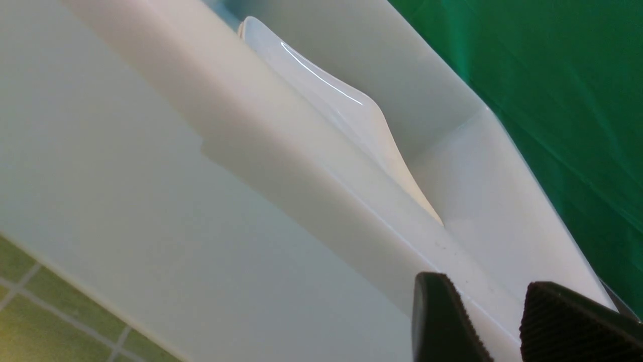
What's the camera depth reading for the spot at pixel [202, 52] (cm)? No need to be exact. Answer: Close to 9 centimeters.
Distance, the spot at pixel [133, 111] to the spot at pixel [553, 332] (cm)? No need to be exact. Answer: Close to 11 centimeters.
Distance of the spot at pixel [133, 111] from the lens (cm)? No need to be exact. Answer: Roughly 11 centimeters.
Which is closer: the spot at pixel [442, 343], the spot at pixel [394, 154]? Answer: That would be the spot at pixel [442, 343].
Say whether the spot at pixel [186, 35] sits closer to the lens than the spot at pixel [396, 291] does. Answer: Yes
